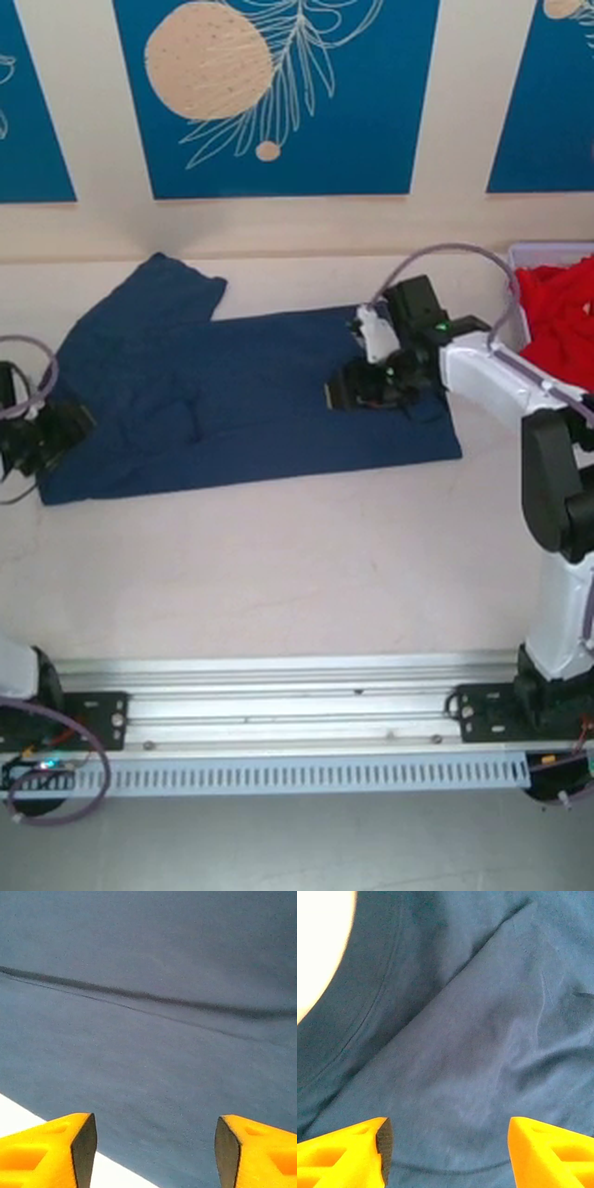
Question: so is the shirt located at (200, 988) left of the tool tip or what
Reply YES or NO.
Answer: NO

